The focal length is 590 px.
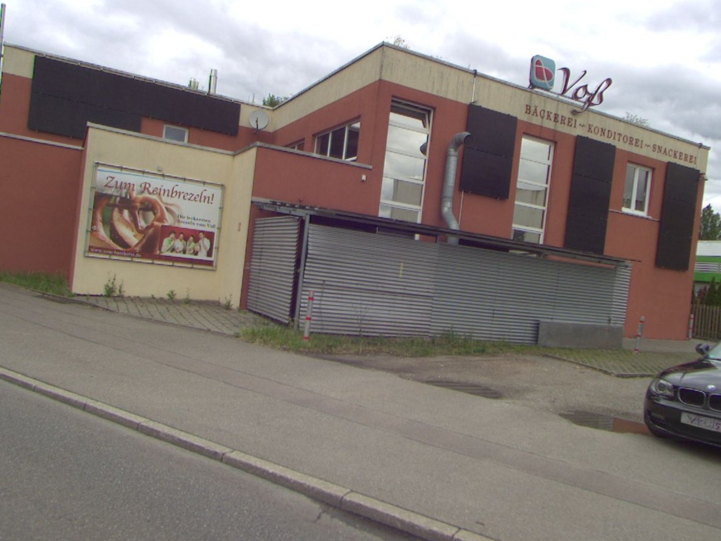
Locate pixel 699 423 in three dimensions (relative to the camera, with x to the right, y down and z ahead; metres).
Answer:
(3.53, 1.53, 6.13)

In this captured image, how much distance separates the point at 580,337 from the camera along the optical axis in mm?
14550

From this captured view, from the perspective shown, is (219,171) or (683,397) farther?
(219,171)

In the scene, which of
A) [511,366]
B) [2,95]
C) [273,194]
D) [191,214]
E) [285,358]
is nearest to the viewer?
[285,358]

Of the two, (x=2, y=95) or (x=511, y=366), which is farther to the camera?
(x=2, y=95)

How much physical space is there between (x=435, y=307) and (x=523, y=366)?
93.7 inches

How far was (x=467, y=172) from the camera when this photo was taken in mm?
16416

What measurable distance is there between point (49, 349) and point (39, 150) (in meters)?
11.4

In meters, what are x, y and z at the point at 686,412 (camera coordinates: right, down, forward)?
(3.46, 1.44, 6.25)

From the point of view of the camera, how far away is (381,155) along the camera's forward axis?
15.2 metres

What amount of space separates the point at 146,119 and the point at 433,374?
51.8ft

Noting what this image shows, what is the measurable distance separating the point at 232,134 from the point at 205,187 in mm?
7491

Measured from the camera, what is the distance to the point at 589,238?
735 inches

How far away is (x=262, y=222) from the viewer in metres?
13.2

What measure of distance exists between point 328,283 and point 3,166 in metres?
11.4

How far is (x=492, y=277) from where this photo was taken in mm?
13274

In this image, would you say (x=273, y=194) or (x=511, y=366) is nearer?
(x=511, y=366)

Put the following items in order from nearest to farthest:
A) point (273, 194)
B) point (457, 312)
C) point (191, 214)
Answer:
point (457, 312), point (273, 194), point (191, 214)

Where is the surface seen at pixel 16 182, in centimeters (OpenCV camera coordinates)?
(-997, -246, 1691)

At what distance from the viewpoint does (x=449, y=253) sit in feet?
41.8

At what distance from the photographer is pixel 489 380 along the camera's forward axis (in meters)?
9.46

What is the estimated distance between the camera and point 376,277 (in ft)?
39.0

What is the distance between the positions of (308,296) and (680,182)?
1549 cm
